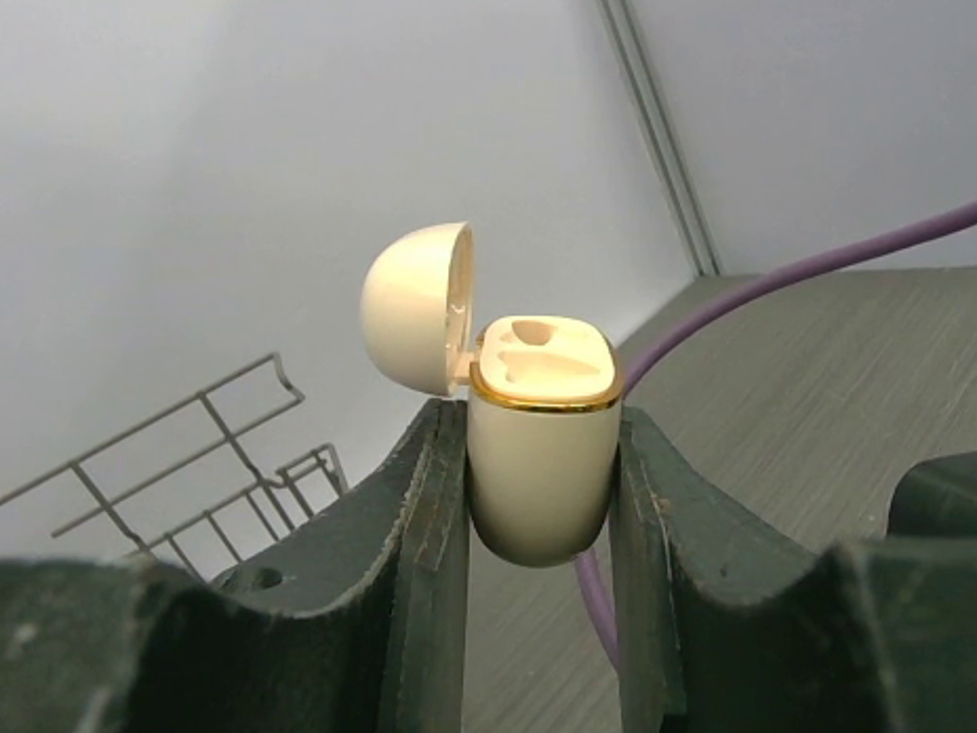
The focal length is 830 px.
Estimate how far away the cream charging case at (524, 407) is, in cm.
12.2
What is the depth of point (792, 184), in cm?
96.8
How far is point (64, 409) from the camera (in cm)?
64.2
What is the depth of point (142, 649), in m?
0.03
